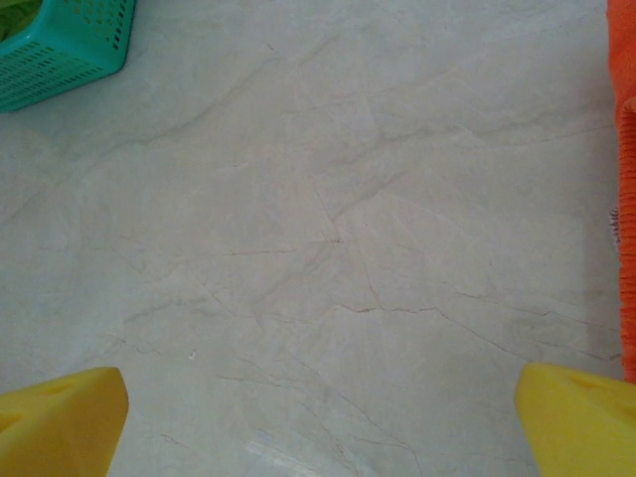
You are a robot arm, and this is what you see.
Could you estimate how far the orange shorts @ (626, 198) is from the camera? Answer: I'd estimate 0.168m.
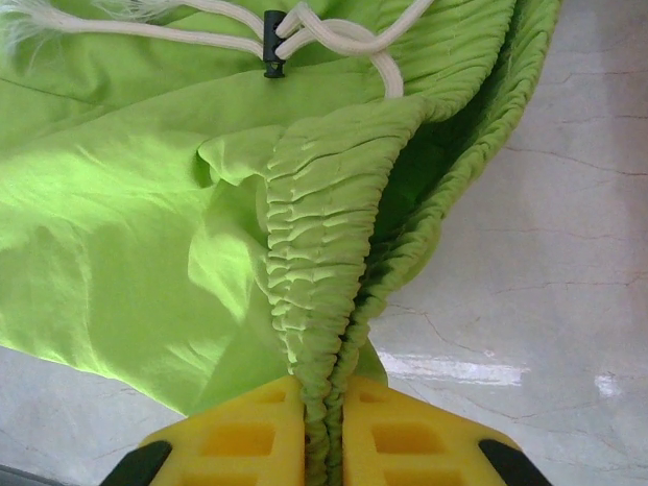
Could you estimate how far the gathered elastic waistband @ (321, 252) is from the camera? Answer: I'd estimate 0.090m.
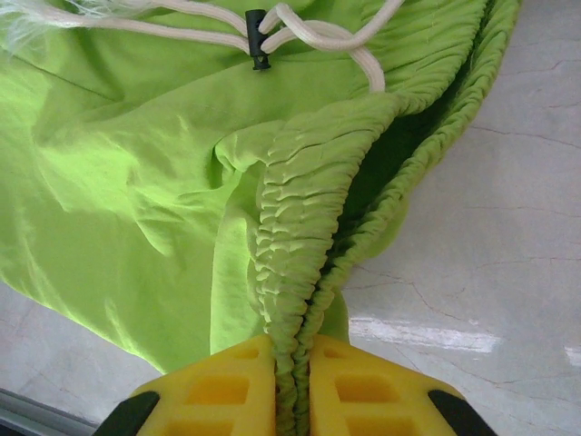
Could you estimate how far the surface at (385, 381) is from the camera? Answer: I'd estimate 0.069m.
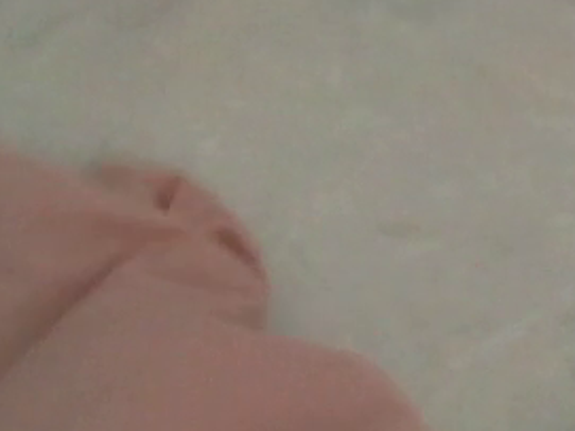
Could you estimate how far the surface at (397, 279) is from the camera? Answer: I'd estimate 0.473m.
